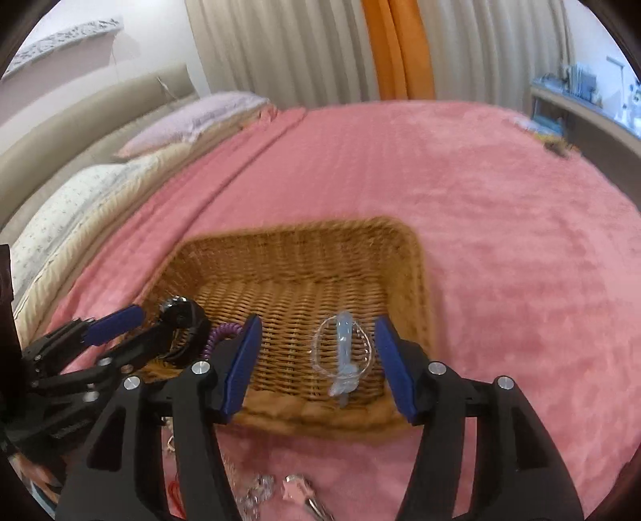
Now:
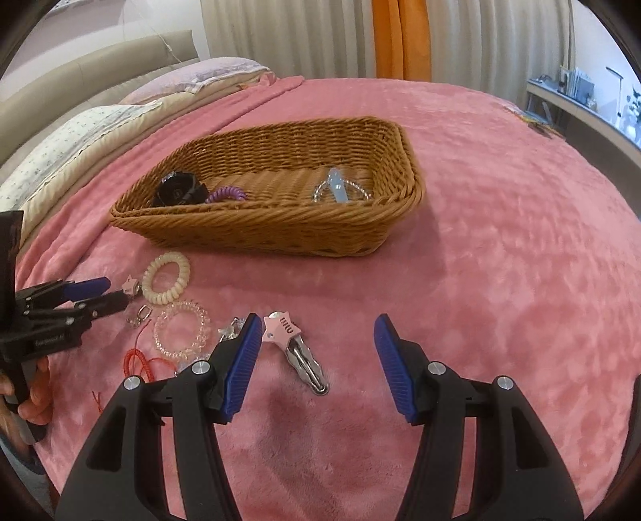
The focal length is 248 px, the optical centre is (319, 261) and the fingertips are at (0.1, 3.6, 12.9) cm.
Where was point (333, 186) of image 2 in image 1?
[342, 334]
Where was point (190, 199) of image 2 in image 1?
[192, 341]
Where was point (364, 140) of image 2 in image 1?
[375, 250]
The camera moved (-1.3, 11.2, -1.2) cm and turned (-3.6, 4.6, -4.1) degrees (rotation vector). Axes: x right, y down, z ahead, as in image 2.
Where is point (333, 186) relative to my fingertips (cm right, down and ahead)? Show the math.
Match in image 1: (342, 334)
Lens distortion: small
Corrected for the turn = (342, 334) rotated by (3.6, -4.6, 4.1) degrees = (317, 318)
Shift in y = 318 - 186 = 132 px
Pixels from centre = 318 - 261 = 57 px
Depth = (focal length * move down - pixels from centre * move ahead) / shift = (248 * 11.2 - 57 * (-1.2)) / 132 = (2777.6 - (-68.4)) / 132 = 2846 / 132 = 21.6 cm
Right of the camera ~ 1.2 cm
Down from the camera ~ -6.8 cm
Offset = (right, down, depth) - fingertips = (1.2, -6.8, 21.6) - (0.1, 3.6, 12.9) = (1.1, -10.4, 8.7) cm
Would the fingertips close on that exact spot? no
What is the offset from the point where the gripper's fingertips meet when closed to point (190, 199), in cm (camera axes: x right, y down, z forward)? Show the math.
Match in image 1: (192, 341)
Lens distortion: too large to triangulate
Estimated depth ~ 21.1 cm
Right of the camera ~ -12.5 cm
Down from the camera ~ -5.9 cm
Offset = (right, down, depth) - fingertips = (-12.5, -5.9, 21.1) - (0.1, 3.6, 12.9) = (-12.6, -9.5, 8.2) cm
Would the fingertips close on that exact spot? no
